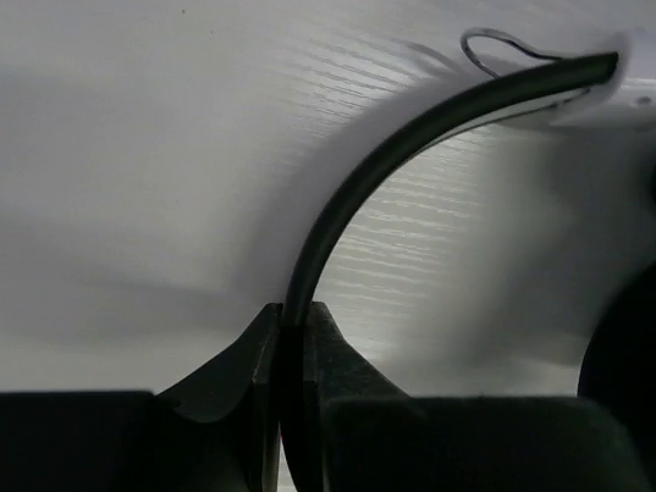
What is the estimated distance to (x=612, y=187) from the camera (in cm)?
16.7

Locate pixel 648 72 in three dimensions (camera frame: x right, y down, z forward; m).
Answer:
(0.074, -0.040, 0.113)

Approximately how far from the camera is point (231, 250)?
0.141m

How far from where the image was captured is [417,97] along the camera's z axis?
14.3cm

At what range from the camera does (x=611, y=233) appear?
0.563ft

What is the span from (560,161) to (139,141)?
131mm

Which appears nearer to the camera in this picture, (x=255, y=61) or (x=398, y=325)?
(x=255, y=61)

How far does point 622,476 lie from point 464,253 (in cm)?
13.1

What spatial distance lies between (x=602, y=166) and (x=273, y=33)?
11.7 cm

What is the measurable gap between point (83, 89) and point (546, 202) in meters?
0.145

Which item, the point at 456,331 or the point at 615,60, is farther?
the point at 456,331

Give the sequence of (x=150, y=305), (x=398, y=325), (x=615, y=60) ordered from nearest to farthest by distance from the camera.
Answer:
(x=615, y=60)
(x=150, y=305)
(x=398, y=325)

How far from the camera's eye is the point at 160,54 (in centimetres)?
12.4

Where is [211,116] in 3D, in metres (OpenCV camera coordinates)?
(-0.032, -0.035, 0.131)

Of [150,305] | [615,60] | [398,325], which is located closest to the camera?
[615,60]

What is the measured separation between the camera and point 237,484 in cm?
6.1

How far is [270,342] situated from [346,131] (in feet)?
0.221

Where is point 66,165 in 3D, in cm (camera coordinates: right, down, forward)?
(-7.0, -2.1, 12.5)

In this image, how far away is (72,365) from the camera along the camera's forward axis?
0.453ft

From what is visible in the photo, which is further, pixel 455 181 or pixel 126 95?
pixel 455 181

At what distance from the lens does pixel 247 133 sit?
0.440 feet

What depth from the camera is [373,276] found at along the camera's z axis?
154 millimetres

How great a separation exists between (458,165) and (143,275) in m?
0.101
